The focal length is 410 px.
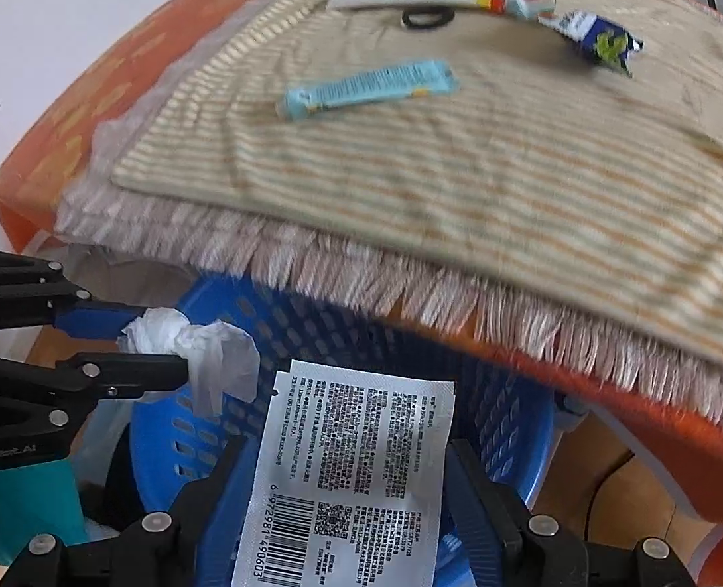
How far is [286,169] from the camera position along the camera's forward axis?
21.6 centimetres

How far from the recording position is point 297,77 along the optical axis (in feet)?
0.863

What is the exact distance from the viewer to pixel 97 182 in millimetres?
284

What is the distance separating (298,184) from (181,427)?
187mm

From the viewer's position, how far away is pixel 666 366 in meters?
0.128

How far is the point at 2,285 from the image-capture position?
131 millimetres

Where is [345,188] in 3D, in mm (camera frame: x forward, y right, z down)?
(198, -8, -53)

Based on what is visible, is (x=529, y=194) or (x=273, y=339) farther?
(x=273, y=339)

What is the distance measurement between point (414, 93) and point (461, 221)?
98mm

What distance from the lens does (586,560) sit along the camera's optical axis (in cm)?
5.7

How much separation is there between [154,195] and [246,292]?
103 millimetres

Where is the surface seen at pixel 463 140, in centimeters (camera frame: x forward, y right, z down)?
(19.7, 5.3, -8.0)

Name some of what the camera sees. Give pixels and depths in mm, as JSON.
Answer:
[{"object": "flat printed sachet", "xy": [351, 486], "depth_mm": 116}]

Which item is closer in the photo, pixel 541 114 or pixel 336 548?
pixel 336 548

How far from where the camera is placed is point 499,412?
0.879ft

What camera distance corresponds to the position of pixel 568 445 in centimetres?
38.6

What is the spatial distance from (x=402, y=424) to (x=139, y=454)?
0.582 feet

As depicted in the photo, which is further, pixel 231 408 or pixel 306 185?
pixel 231 408
